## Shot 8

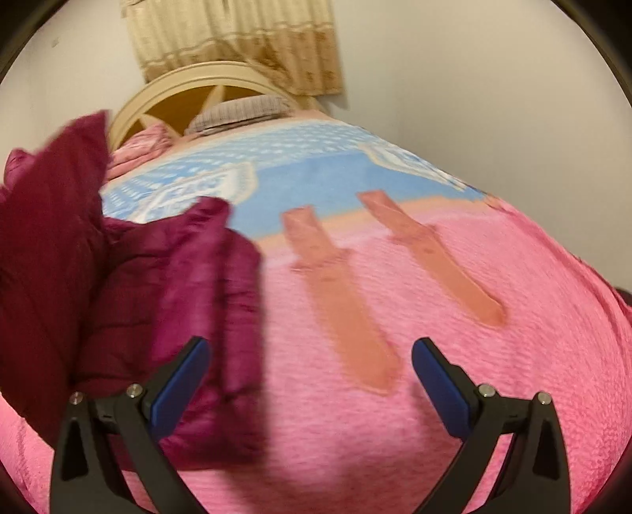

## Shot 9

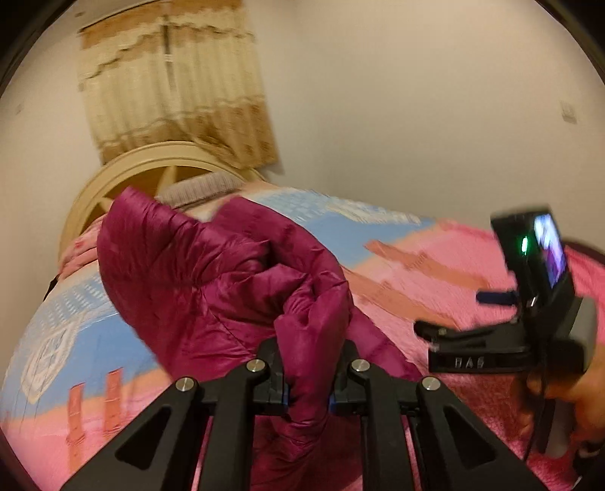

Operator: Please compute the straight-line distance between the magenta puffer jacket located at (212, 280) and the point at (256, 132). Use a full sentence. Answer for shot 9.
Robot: The distance of the magenta puffer jacket located at (212, 280) from the point at (256, 132) is about 181 cm.
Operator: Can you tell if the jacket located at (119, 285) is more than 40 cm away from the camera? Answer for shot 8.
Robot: no
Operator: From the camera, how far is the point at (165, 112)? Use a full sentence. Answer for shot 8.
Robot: The point at (165, 112) lies at roughly 121 cm from the camera.
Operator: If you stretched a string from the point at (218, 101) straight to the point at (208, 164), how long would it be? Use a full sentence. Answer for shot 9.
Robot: In the real scene, the point at (218, 101) and the point at (208, 164) are separated by 52 cm, point to point.
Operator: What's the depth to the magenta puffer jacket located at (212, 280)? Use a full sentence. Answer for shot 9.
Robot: The distance from the camera to the magenta puffer jacket located at (212, 280) is 14 cm.
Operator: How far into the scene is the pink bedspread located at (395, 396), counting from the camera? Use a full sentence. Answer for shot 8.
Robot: Relative to the camera, the pink bedspread located at (395, 396) sits at a depth of 14 cm.
